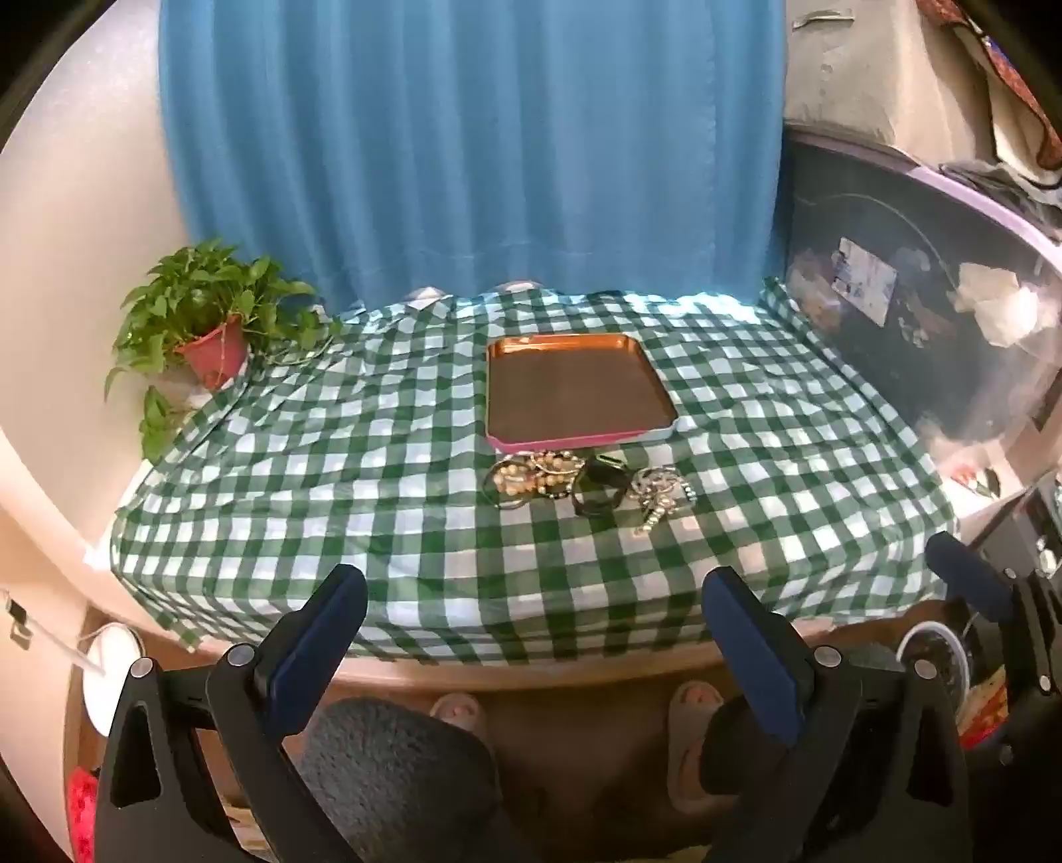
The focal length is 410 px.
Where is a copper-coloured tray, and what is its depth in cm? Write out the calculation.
Pixel: (576, 346)
Edge pixels: (487, 396), (663, 386)
Apparent size = sqrt((663 - 487)^2 + (396 - 386)^2) = 176 px
Real size: about 26.0 cm
Distance = focal length * real size / apparent size = 410 * 26.0 / 176 = 60.6 cm
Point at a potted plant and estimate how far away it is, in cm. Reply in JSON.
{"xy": [213, 332], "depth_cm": 53.5}
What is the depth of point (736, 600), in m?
0.094
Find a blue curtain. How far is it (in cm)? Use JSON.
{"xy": [465, 133], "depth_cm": 55.5}
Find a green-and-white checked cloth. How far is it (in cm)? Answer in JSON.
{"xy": [332, 478], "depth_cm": 47.9}
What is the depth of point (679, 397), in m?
0.571
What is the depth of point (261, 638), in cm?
40.8
